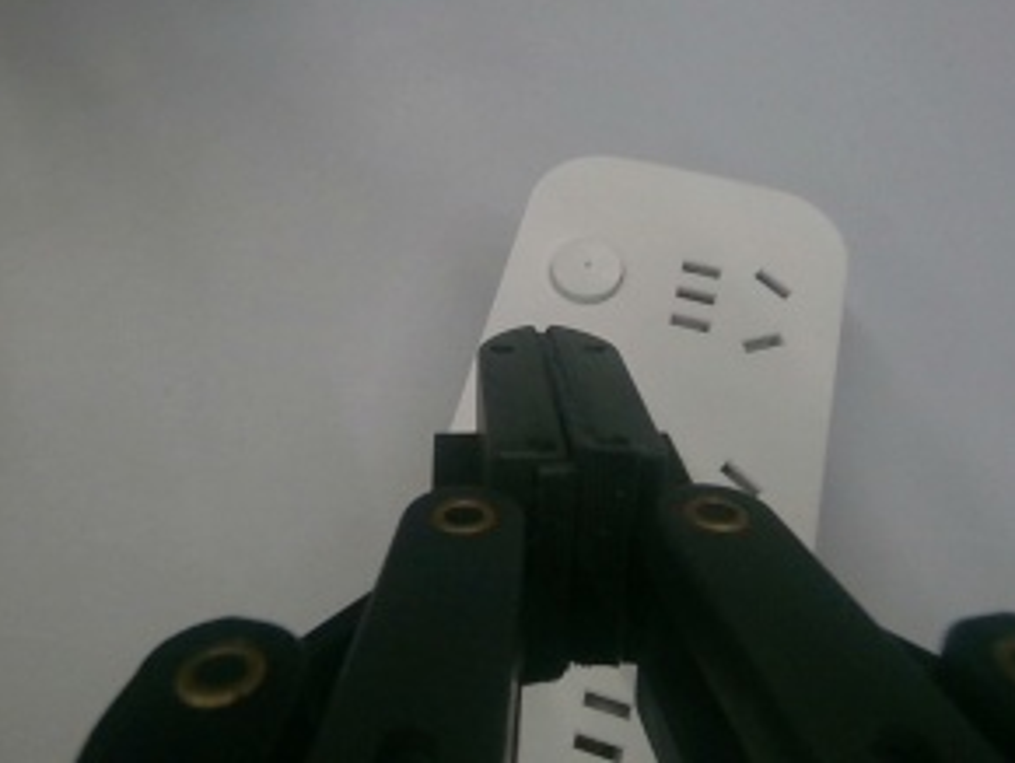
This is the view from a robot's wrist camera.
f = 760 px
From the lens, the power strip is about 6.2 inches away.
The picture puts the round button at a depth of 6.2 inches.
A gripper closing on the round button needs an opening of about 0.6 inches.
